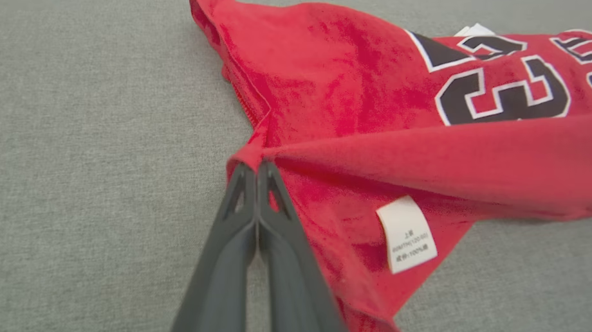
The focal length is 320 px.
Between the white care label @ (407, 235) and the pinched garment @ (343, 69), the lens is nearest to the white care label.
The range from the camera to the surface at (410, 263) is 156mm.
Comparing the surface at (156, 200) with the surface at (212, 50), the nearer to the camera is the surface at (156, 200).
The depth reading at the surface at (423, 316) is 173mm.
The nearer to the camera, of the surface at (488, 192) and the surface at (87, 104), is the surface at (488, 192).
